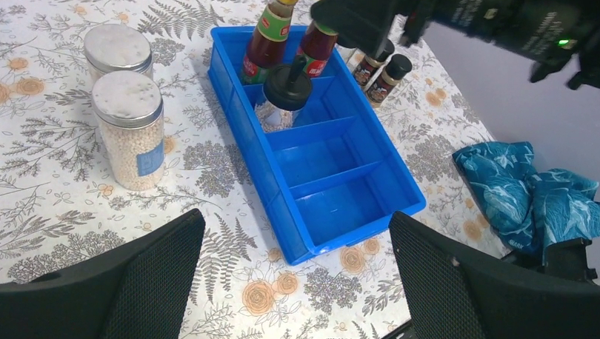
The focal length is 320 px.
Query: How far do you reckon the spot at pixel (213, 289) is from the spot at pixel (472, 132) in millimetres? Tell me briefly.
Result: Around 633 millimetres.
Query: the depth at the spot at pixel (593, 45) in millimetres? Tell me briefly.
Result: Approximately 223 millimetres.
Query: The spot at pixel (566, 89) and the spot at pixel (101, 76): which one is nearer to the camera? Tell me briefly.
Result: Pretty sure it's the spot at pixel (101, 76).
